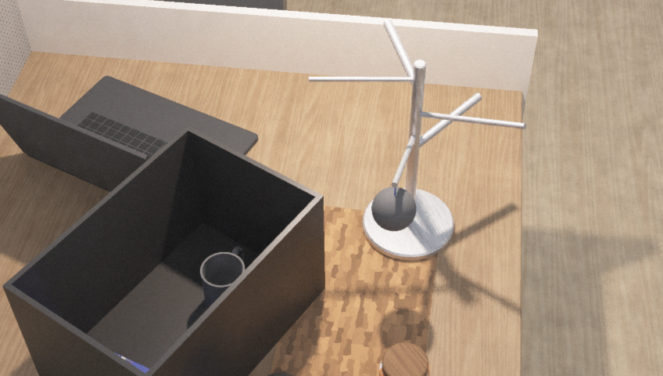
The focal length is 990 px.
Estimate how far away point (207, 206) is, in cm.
165.2
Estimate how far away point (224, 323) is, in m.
1.349
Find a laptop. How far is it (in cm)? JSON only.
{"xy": [115, 121], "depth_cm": 185.9}
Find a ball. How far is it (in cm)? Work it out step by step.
Pixel: (393, 209)
Edge pixels: (371, 208), (416, 208)
Size in the image = 416 − 371 = 45 px
True size ≈ 6.5 cm
Distance from the camera = focal length × true size ÷ size in the image = 990 × 6.5 ÷ 45 = 143.0 cm
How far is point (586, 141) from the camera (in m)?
2.882
